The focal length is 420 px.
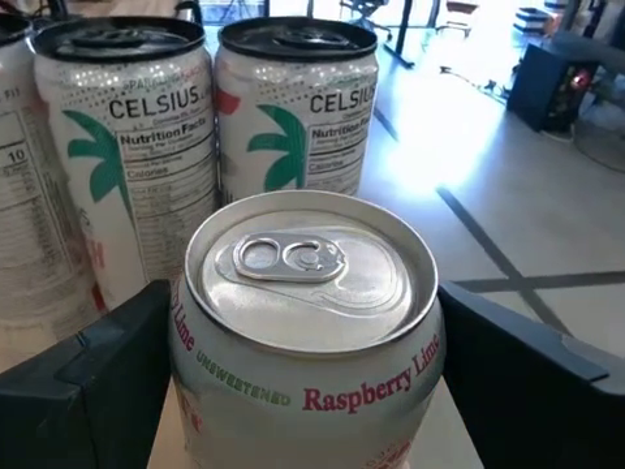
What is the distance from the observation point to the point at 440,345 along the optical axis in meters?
0.09

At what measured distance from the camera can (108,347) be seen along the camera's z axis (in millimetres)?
67

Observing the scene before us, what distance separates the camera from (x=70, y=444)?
54mm

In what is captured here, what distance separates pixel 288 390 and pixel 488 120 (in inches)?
135.58

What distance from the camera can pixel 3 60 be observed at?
4.77 inches

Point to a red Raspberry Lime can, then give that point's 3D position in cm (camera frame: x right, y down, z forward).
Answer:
(309, 279), at (-0.1, 0.9, 8.8)

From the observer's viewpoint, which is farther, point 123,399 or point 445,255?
point 445,255

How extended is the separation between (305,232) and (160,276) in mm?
88

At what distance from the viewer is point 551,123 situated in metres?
2.99

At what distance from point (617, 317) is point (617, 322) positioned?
1.08 inches

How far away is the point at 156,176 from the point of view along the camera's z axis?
0.449ft

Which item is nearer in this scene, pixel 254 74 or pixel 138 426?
pixel 138 426

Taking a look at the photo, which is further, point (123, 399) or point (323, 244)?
point (323, 244)

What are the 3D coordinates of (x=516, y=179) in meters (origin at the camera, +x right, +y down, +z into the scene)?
(1.165, -0.319, 2.544)

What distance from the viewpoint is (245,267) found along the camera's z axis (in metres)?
0.09

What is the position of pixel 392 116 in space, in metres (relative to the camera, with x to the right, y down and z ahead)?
(0.556, -0.829, 3.039)

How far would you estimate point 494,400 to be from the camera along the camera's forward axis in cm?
8.3

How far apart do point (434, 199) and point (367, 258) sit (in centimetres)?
225.2
